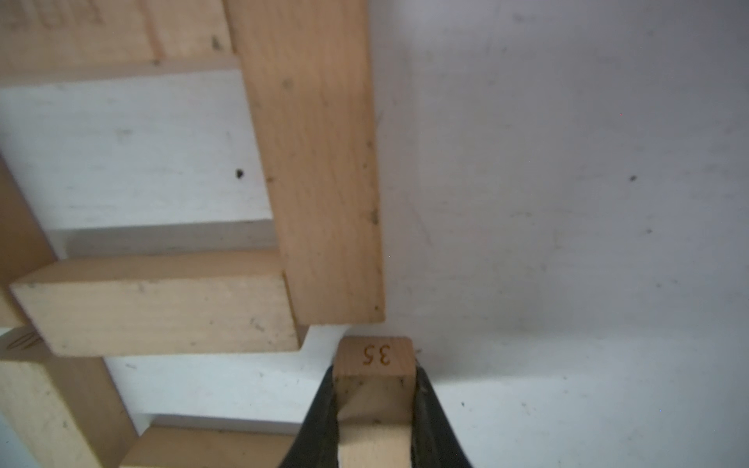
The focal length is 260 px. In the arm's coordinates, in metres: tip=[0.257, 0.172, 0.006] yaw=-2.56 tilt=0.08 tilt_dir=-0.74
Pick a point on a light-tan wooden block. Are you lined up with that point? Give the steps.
Light-tan wooden block: at (209, 301)
Spot straight below the gripper: (374, 383)
Gap right in the picture: about -0.041 m
Gap up in the picture: about 0.043 m
Picture right, in the arm's axes = (cos(yaw), sin(yaw)) = (cos(-2.56), sin(-2.56)) = (-0.836, -0.549)
Picture up, in the arm's axes = (-sin(yaw), cos(yaw)) = (0.549, -0.836)
Move = gap right * picture right + gap up * picture up = -0.041 * (-0.836, -0.549) + 0.043 * (0.549, -0.836) = (0.058, -0.013) m
New position = tip + move = (0.257, 0.172) + (0.058, -0.013) = (0.315, 0.159) m
Length of the move = sqrt(0.058^2 + (-0.013)^2) = 0.059 m
Lined up (within 0.02 m)? 0.059 >= 0.02, so no
